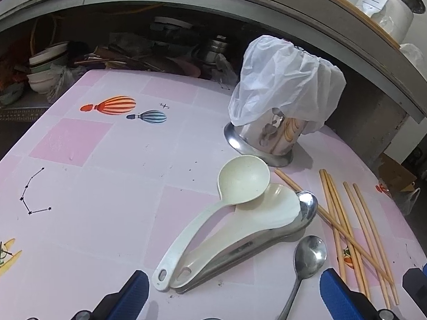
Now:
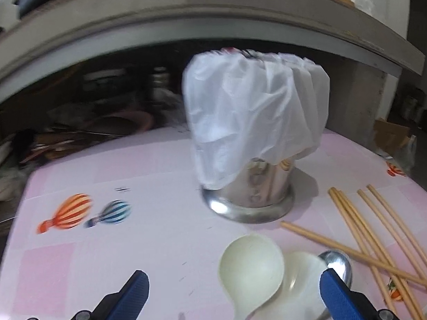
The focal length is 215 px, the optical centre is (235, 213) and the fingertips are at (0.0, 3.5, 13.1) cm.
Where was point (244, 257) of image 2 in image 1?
[242, 168]
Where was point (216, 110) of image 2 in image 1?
[262, 71]
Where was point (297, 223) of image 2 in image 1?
[287, 174]
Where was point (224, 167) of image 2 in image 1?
[252, 108]
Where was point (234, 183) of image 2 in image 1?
[254, 123]
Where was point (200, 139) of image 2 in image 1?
[243, 86]
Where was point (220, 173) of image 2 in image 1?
[247, 112]
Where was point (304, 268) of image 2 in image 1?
[283, 194]
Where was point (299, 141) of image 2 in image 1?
[308, 110]
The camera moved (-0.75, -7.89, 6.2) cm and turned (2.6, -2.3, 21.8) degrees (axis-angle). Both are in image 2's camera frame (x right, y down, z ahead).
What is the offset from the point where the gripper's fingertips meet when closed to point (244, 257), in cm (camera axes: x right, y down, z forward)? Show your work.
Match in image 1: (242, 168)
Lens distortion: small
Without the rotation = (242, 168) rotated by (-2.6, 2.3, -21.8) degrees = (235, 177)
Shift in y = 177 - 257 = -80 px
Pixels from centre = 177 - 213 = -36 px
Depth = (focal length * move down - pixels from centre * move ahead) / shift = (215 * (-7.89) - (-36) * 6.2) / (-80) = (-1696.35 - (-223.2)) / (-80) = -1473.15 / (-80) = 18.4 cm
Right of the camera = (x - centre x) * depth / focal length = (244 - 235) * 18.4 / 215 = 0.8 cm
Down from the camera = (y - centre y) * depth / focal length = (257 - 213) * 18.4 / 215 = 3.8 cm
Offset = (right, down, depth) - fingertips = (0.8, 3.8, 18.4) - (0.0, 3.5, 13.1) = (0.8, 0.3, 5.3) cm
Between the fingers? no
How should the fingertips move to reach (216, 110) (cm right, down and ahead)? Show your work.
Match in image 1: (262, 71)
Lens distortion: too large to triangulate
Estimated depth ~ 16.0 cm
Right of the camera ~ -1.5 cm
Down from the camera ~ -8.4 cm
Offset = (right, down, depth) - fingertips = (-1.5, -8.4, 16.0) - (0.0, 3.5, 13.1) = (-1.5, -11.9, 2.9) cm
Between the fingers? no
